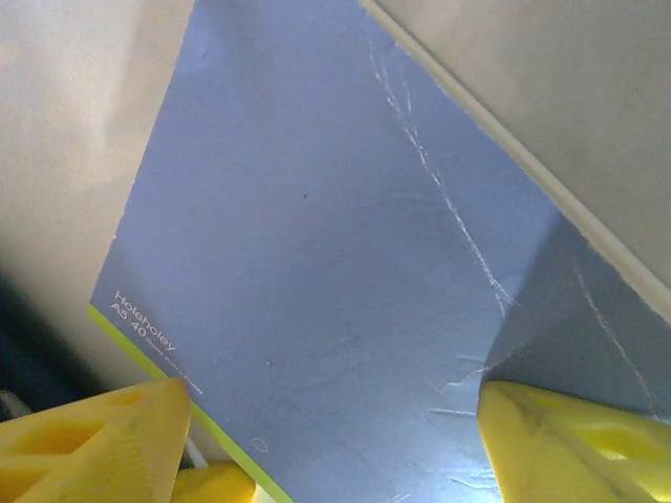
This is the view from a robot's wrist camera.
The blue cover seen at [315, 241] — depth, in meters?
0.094 m
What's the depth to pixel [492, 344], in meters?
0.085 m
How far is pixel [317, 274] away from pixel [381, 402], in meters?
0.039 m
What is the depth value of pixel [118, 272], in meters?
0.139 m
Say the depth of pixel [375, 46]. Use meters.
0.069 m
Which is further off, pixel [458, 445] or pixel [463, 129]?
pixel [458, 445]
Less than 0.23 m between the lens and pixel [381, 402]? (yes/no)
yes
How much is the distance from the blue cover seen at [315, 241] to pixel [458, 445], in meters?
0.063 m
